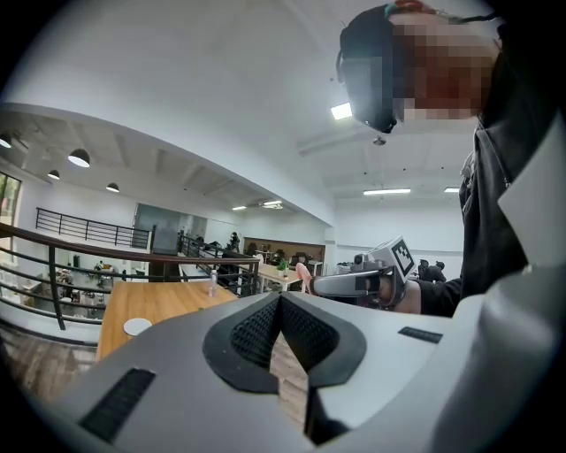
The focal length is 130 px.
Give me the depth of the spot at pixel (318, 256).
428.8 centimeters
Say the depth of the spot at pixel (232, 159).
136.8 centimeters
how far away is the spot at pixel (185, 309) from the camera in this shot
68.0 centimeters
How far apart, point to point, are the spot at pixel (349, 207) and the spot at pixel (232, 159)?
363.4 centimeters
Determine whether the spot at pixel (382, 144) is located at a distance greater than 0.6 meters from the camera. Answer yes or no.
Yes
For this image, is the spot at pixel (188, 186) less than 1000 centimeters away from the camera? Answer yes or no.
Yes
